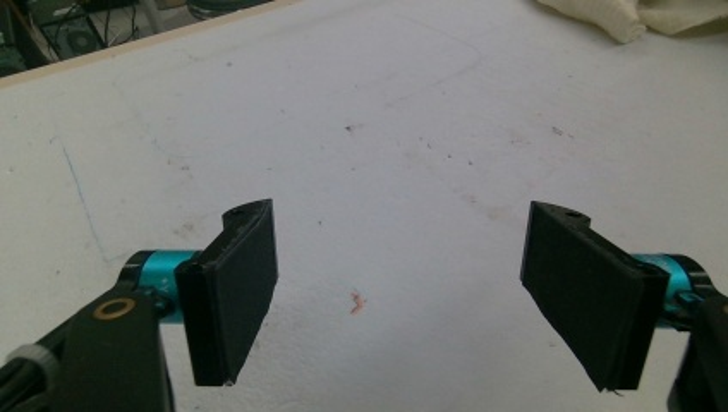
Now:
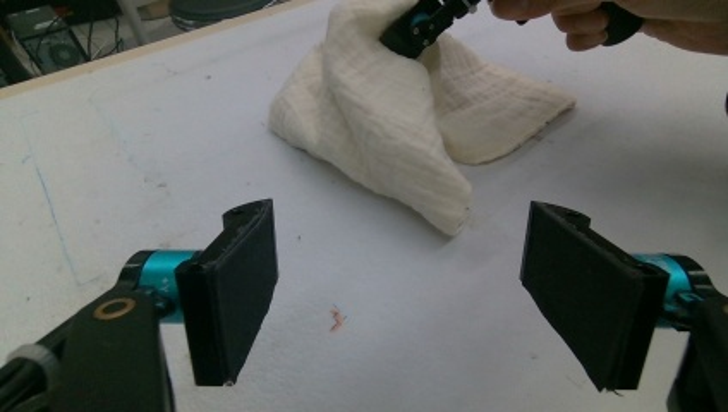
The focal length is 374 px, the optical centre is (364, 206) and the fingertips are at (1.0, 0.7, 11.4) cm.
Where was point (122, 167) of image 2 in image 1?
[146, 149]
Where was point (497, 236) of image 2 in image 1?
[516, 226]
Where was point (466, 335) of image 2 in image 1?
[484, 321]
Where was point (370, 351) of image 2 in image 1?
[389, 333]
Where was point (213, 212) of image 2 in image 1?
[235, 195]
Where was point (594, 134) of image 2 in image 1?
[616, 130]
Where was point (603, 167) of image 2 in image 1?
[624, 162]
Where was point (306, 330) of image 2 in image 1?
[327, 312]
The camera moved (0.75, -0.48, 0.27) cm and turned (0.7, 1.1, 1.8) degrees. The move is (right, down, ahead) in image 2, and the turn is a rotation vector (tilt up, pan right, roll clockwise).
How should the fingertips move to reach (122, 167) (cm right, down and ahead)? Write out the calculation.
Match in image 1: (146, 149)
Lens distortion: small
Without the rotation = (146, 149) rotated by (-0.7, -1.1, -1.8) degrees = (135, 160)
Shift in x = 135 - 122 = 13 px
Pixels from centre = 135 - 364 = -229 px
Depth = (focal length * move right - pixels from centre * move ahead) / shift = (374 * 0.75 - (-229) * 0.27) / 13 = (280.5 - (-61.83)) / 13 = 342.33 / 13 = 26.3 cm
Right of the camera ≈ -17.2 cm
Down from the camera ≈ -2.8 cm
Offset = (right, down, depth) - fingertips = (-17.2, -2.8, 26.3) - (1.0, 0.7, 11.4) = (-18.2, -3.5, 14.9) cm
Would closing now pinch that exact spot? no
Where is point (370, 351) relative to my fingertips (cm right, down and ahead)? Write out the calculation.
Match in image 1: (389, 333)
Lens distortion: small
Without the rotation = (389, 333) rotated by (-0.7, -1.1, -1.8) degrees = (386, 337)
Shift in x = 386 - 370 = 16 px
Pixels from centre = 386 - 364 = 22 px
Depth = (focal length * move right - pixels from centre * move ahead) / shift = (374 * 0.75 - 22 * 0.27) / 16 = (280.5 - 5.94) / 16 = 274.56 / 16 = 17.2 cm
Right of the camera = (x - centre x) * depth / focal length = (370 - 364) * 17.2 / 374 = 0.3 cm
Down from the camera = (y - centre y) * depth / focal length = (351 - 206) * 17.2 / 374 = 6.7 cm
Offset = (right, down, depth) - fingertips = (0.3, 6.7, 17.2) - (1.0, 0.7, 11.4) = (-0.7, 6.0, 5.8) cm
Would closing now pinch that exact spot? no
